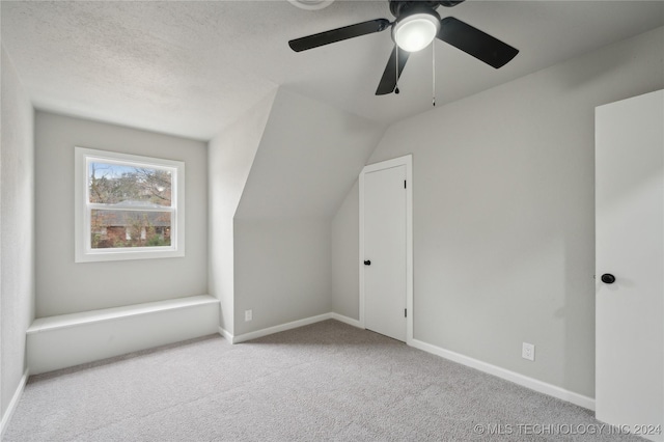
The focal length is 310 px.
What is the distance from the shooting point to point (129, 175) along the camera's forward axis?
3645 millimetres

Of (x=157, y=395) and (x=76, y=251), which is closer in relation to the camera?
(x=157, y=395)

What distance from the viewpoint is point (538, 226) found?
2395mm

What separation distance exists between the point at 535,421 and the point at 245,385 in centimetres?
208

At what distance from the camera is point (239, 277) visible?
3.48 m

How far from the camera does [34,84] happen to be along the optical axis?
2.51 metres

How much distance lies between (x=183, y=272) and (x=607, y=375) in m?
4.16

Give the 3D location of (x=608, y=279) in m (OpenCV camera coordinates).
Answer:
(1.75, 0.37, 1.95)

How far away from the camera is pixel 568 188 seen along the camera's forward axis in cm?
226

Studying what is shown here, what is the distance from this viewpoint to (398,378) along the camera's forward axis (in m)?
2.59

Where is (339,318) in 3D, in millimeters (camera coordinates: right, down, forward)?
(105, 1312, 4176)

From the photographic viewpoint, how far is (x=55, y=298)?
10.3 ft

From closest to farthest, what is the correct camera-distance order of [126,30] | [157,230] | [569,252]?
[126,30]
[569,252]
[157,230]

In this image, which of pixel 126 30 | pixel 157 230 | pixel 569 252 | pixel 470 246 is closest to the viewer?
pixel 126 30

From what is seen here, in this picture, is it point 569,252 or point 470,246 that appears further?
point 470,246

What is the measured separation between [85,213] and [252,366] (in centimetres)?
243

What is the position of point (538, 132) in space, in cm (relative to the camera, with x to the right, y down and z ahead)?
(161, -69, 240)

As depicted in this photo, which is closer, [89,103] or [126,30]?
[126,30]

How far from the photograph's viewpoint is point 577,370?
2.18m

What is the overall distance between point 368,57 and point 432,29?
0.86 meters

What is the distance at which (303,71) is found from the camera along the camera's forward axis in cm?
238

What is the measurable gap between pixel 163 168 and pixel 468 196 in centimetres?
352

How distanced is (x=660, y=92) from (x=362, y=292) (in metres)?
3.04
